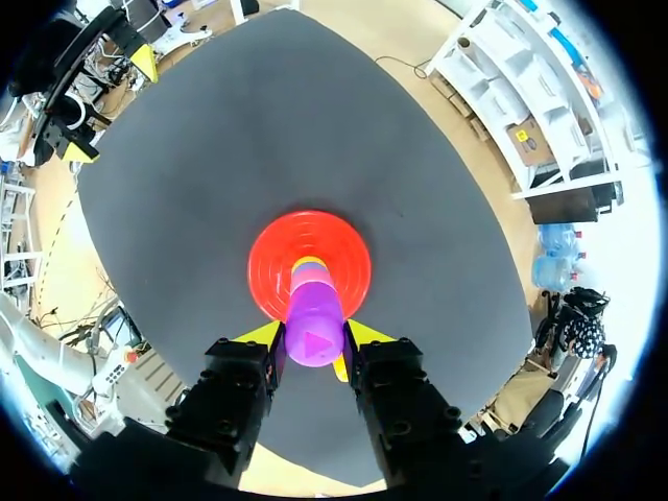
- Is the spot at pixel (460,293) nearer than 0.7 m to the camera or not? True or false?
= true
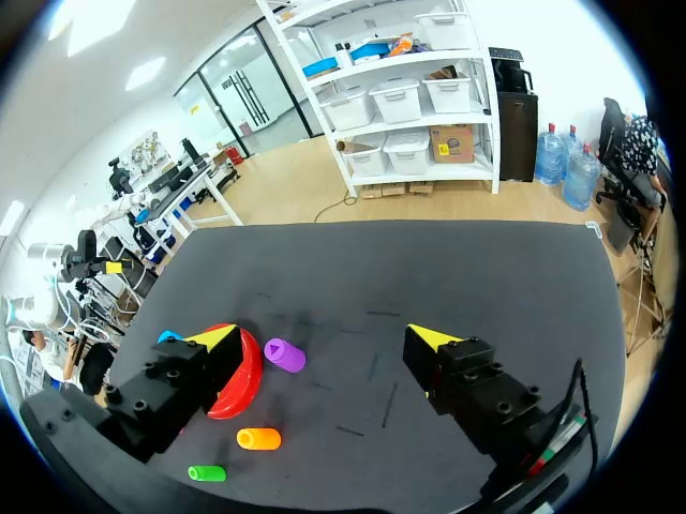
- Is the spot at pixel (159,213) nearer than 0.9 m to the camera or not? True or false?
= false
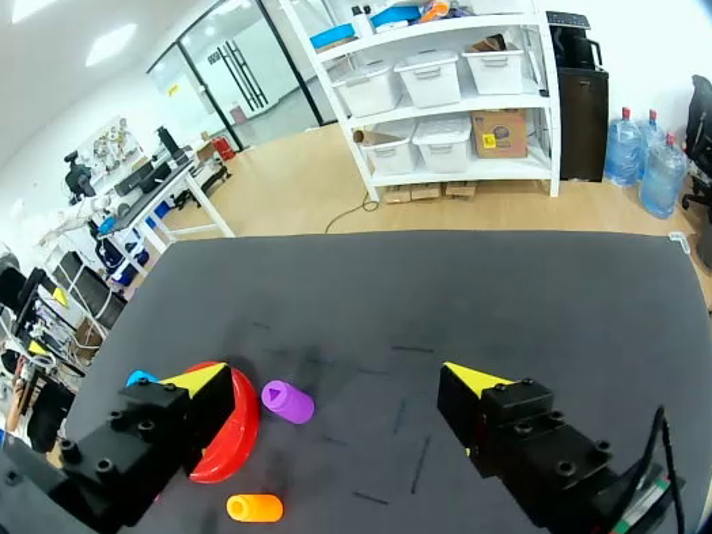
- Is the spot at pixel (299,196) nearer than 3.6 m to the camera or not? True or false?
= true
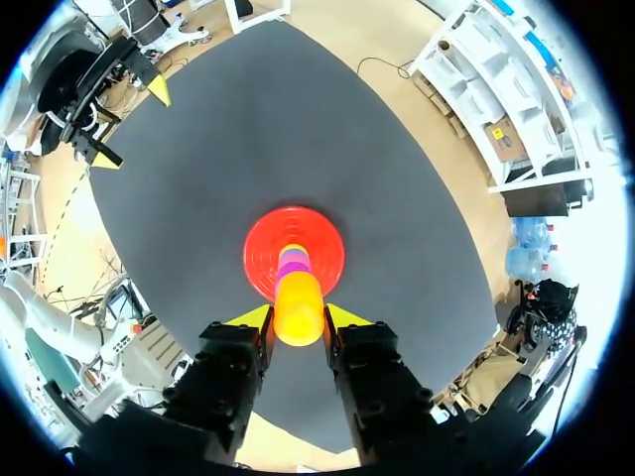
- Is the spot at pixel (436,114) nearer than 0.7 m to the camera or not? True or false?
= false
